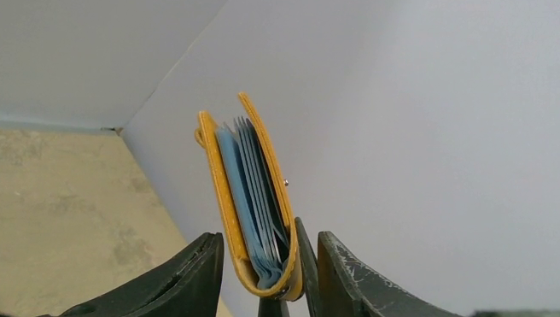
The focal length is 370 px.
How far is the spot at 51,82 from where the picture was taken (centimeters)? 69.9
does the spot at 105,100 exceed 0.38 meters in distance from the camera Yep.
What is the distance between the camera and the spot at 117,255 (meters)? 0.661
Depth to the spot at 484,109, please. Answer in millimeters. 591
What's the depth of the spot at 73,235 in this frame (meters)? 0.624
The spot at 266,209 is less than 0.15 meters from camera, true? Yep.
